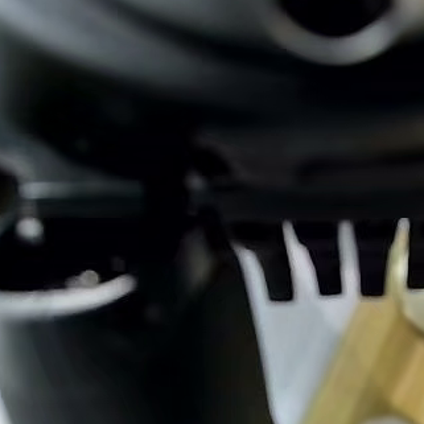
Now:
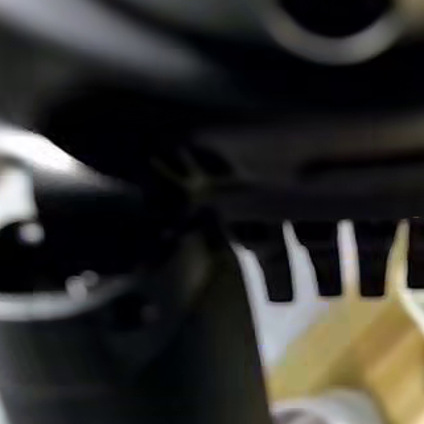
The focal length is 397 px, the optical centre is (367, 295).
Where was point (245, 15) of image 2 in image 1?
on the gripper
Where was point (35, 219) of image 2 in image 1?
on the gripper
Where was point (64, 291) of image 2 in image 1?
on the gripper
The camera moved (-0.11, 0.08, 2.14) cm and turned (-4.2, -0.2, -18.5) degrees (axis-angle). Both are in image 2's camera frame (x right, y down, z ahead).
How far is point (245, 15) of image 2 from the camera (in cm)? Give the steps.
In image 1: it moves with the camera, so can't triangulate
Depth by eye ≈ 3.9 cm
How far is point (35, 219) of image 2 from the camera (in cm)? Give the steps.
In image 1: it moves with the camera, so can't triangulate
Depth by eye ≈ 5.8 cm
